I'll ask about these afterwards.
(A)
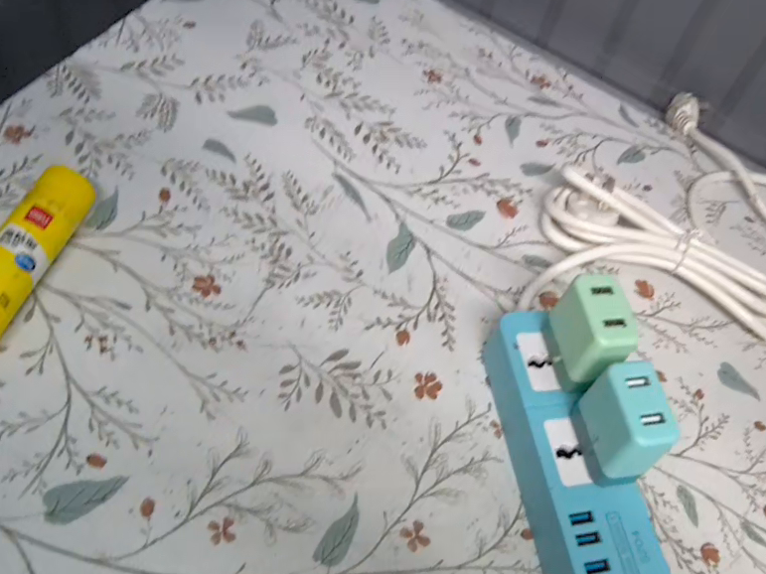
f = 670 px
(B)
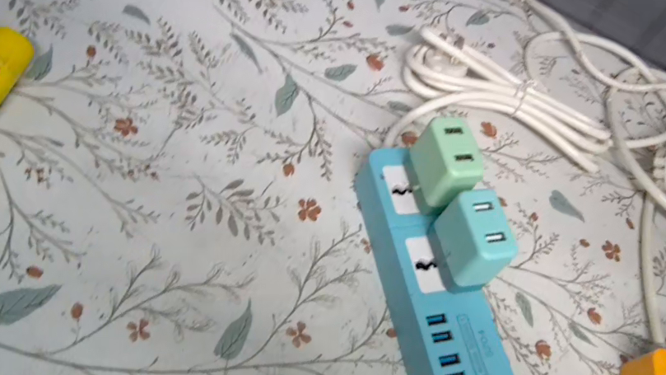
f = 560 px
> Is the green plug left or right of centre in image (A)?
Right.
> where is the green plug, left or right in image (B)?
Right.
